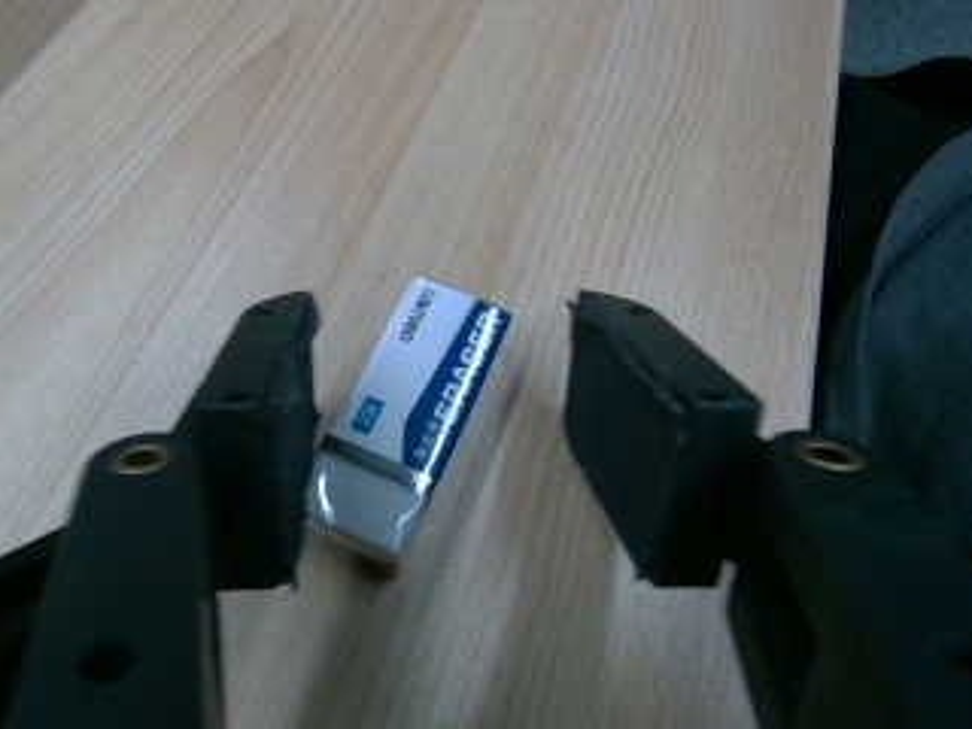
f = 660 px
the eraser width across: 16 mm
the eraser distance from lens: 93 mm
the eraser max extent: 42 mm
